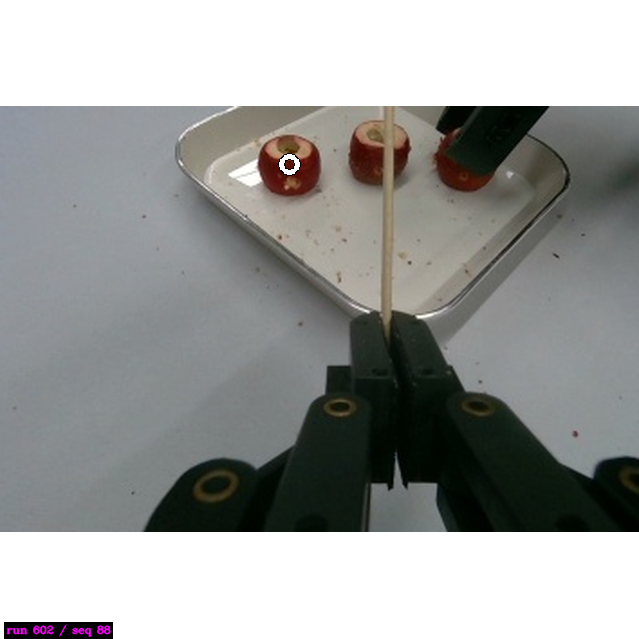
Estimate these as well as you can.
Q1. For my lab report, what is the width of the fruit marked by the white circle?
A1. ~1.1 in

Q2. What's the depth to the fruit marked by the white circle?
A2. ~6.9 in

